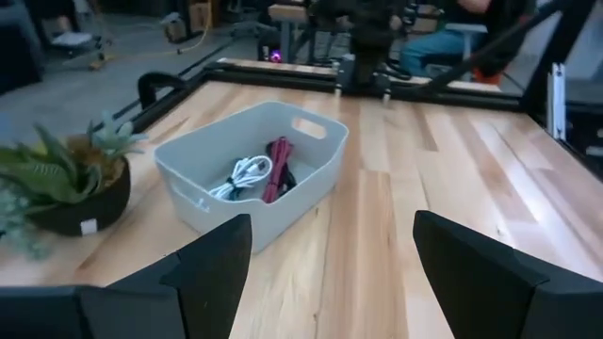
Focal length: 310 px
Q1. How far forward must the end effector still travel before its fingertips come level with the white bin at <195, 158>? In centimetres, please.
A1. Around 25.1 cm to go.

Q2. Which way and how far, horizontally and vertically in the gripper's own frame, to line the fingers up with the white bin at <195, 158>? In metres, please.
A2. The gripper should go 0.141 m left and 0.053 m down.

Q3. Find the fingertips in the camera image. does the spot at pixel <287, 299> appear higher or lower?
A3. In the camera image, the spot at pixel <287, 299> appears lower than the fingertips.

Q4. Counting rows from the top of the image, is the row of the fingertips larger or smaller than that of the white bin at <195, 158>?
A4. The row number is larger for the fingertips.

